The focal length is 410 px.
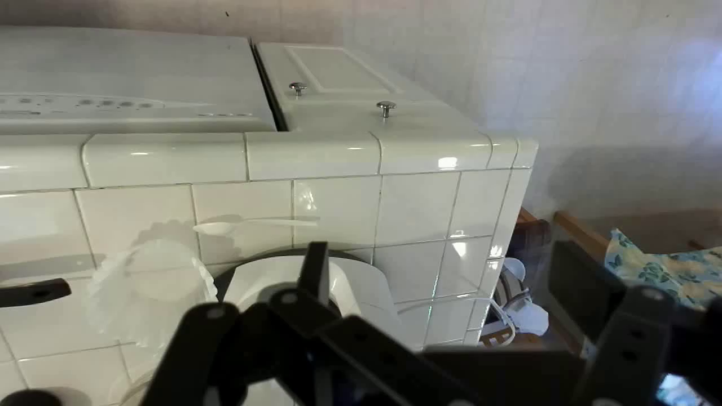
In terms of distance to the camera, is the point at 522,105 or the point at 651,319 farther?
the point at 522,105

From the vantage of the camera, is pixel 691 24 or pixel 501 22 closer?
pixel 501 22

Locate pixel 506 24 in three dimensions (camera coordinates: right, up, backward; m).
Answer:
(0.395, 0.504, -1.147)

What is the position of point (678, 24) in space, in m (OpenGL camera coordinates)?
(0.989, 0.572, -1.303)

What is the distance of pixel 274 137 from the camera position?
0.477 metres

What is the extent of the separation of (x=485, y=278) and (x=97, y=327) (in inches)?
21.21

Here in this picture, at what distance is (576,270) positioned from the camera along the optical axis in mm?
140

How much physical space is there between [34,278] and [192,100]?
27.5 centimetres

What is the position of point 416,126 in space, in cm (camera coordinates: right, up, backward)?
(7.1, 10.8, -56.0)

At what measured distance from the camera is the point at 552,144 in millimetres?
1406

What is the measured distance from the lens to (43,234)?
435 mm

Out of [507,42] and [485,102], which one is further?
[485,102]

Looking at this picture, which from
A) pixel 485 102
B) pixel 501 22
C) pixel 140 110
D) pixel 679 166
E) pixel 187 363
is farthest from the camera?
pixel 679 166

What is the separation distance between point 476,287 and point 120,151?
1.760ft

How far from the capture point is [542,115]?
1338mm

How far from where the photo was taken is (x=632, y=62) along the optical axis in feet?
4.366

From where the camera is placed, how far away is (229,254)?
0.513m

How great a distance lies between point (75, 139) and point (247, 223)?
19.4 cm

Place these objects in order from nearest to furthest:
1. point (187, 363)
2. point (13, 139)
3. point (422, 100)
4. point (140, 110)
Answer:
point (187, 363), point (13, 139), point (140, 110), point (422, 100)

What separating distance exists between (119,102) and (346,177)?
310mm

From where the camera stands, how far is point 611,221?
5.535 feet

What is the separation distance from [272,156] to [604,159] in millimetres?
1435

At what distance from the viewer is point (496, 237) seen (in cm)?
63.3
